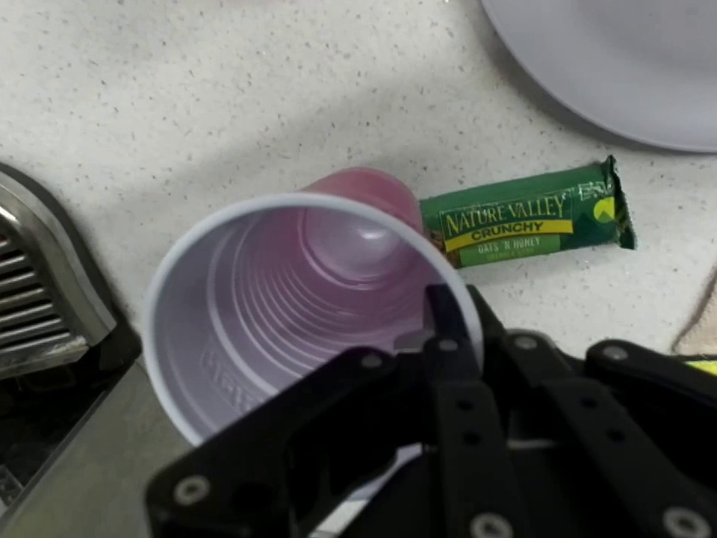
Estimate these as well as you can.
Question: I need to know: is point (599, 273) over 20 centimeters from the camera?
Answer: yes

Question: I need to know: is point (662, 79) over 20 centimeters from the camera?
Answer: yes

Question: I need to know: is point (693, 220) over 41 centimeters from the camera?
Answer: no

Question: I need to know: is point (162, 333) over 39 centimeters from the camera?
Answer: no

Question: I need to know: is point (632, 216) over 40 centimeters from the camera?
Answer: no

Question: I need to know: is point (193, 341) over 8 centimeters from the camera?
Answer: yes

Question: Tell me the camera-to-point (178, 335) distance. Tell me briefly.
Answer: I'd say 16.7 centimeters.

